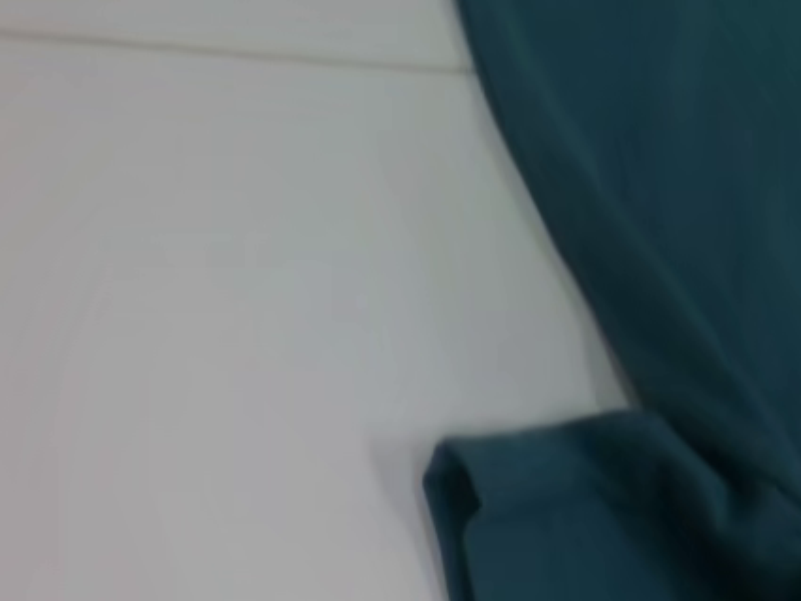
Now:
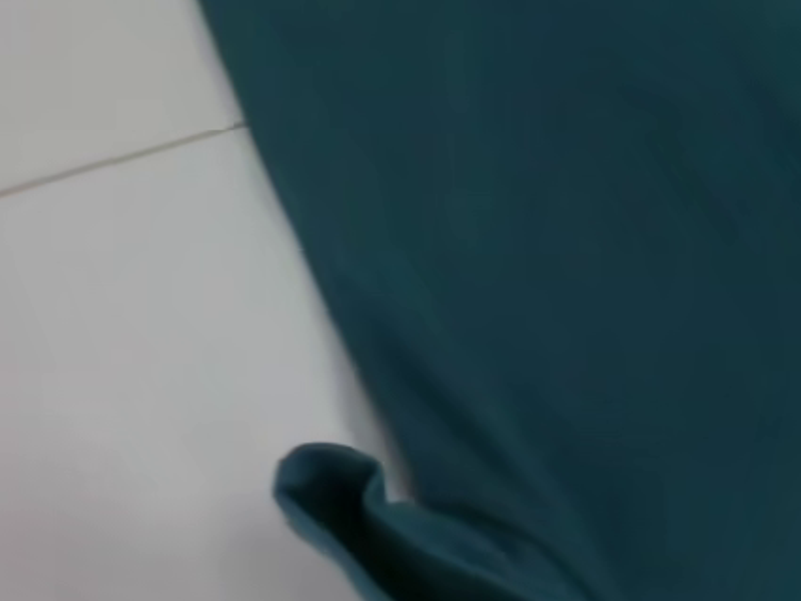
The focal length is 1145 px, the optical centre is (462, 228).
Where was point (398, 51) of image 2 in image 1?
[622, 59]
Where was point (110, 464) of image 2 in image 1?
[283, 311]
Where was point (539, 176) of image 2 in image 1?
[746, 200]
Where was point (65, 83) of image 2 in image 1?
out of view
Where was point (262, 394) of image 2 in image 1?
[446, 300]
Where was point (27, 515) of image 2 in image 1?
[189, 329]
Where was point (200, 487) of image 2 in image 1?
[370, 362]
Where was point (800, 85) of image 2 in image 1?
out of view
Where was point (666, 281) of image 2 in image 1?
out of view
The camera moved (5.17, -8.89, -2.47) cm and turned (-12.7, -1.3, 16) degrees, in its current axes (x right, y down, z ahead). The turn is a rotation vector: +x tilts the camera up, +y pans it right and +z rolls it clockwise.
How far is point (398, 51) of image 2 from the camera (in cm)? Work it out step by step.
Same point in image 1: (622, 59)
Lens distortion: small
Without the rotation = (622, 59) rotated by (12.7, 1.3, -16) degrees = (566, -257)
Disparity in y = -257 - 51 = -308 px
Pixels from centre = -257 - 228 = -485 px
Depth = (focal length * move down - pixels from centre * move ahead) / disparity = (1145 * (-8.89) - (-485) * (-2.47)) / (-308) = (-10179.05 - 1197.95) / (-308) = -11377 / (-308) = 36.9 cm
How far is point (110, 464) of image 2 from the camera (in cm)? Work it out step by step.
Same point in image 1: (283, 311)
Lens distortion: small
Without the rotation = (283, 311) rotated by (12.7, 1.3, -16) degrees = (303, 102)
Disparity in y = 102 - 464 = -362 px
Pixels from centre = 102 - 228 = -126 px
Depth = (focal length * move down - pixels from centre * move ahead) / disparity = (1145 * (-8.89) - (-126) * (-2.47)) / (-362) = (-10179.05 - 311.22) / (-362) = -10490.27 / (-362) = 29.0 cm
